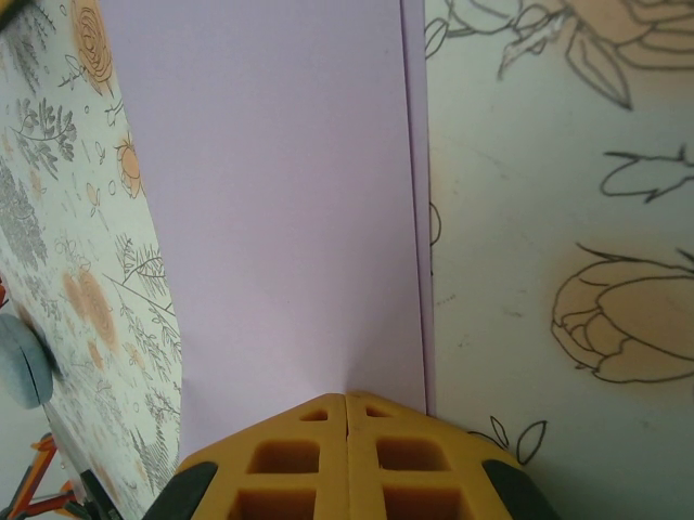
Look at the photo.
Which is closer: the spot at pixel <27, 394>, the spot at pixel <194, 22>?
Answer: the spot at pixel <194, 22>
Using depth, how far is the spot at pixel <355, 206> from the spot at pixel <174, 358>?
Answer: 12.2 cm
quick q: the spot at pixel <7, 219> under 50 cm from the cam?
Answer: yes
What is the depth value of the spot at pixel <174, 358>?
Answer: 16.4 cm
Are the camera and the spot at pixel <355, 206> separated by more than 14 cm?
Answer: no
How far does the camera sit from the spot at pixel <575, 138>?
Answer: 4.8 cm
For this image, determine the depth of the spot at pixel <468, 213>.
Answer: 6.0 cm
How far is it from the spot at pixel <575, 138> over to the spot at pixel <27, 394>?
Answer: 47.0 cm
